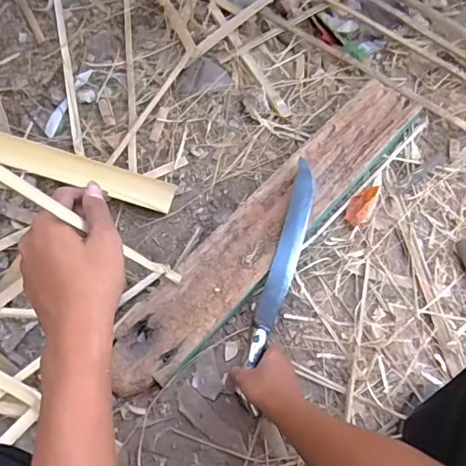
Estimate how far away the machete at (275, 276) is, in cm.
72.1
